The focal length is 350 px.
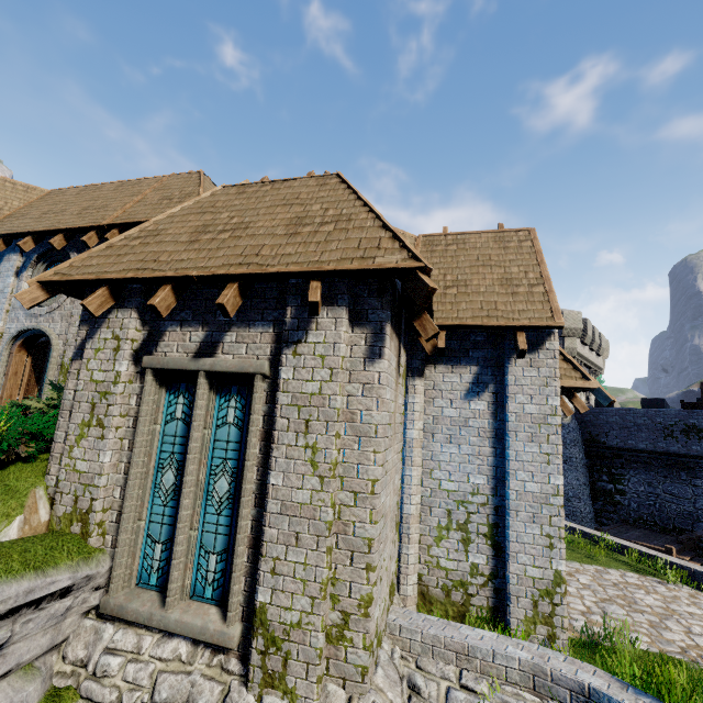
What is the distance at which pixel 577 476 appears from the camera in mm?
23125

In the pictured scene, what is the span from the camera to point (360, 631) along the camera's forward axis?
14.8 ft

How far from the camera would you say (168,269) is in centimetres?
593

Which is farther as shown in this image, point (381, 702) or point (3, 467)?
point (3, 467)

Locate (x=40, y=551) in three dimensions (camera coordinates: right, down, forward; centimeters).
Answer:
(-430, 277, 485)

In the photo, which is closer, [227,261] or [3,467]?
[227,261]

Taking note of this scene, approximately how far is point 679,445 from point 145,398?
27424mm

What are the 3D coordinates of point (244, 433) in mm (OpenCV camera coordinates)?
(-1700, 1299, 5578)

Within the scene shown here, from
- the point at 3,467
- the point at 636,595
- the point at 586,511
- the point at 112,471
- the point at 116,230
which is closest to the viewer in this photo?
the point at 112,471

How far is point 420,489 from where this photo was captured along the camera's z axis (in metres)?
7.32

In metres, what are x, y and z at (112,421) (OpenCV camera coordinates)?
(-3.96, 1.16, 5.83)

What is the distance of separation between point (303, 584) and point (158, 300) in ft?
15.2

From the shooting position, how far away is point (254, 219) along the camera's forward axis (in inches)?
266

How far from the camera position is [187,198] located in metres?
10.8

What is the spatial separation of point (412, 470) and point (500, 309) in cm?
387

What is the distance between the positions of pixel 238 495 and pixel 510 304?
6.41 metres

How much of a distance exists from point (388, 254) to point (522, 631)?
6.97 m

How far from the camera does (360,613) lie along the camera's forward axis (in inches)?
179

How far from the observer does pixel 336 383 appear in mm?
4984

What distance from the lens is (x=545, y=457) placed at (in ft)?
22.3

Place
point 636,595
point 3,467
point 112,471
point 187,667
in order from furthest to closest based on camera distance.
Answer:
point 636,595
point 3,467
point 112,471
point 187,667

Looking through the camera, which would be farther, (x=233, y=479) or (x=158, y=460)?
(x=158, y=460)

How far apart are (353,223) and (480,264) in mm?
4176
